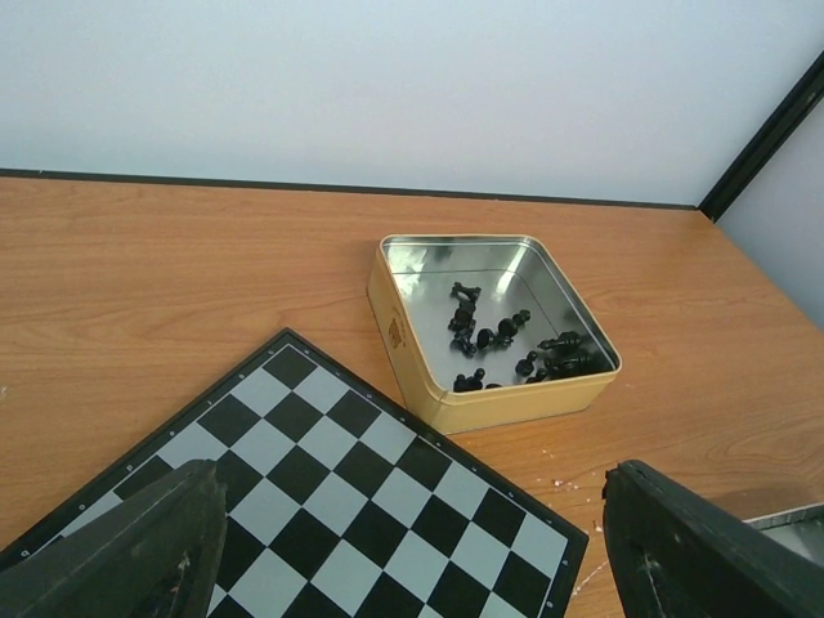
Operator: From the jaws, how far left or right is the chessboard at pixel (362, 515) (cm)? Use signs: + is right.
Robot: -3.3
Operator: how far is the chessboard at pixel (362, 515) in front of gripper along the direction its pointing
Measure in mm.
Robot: 170
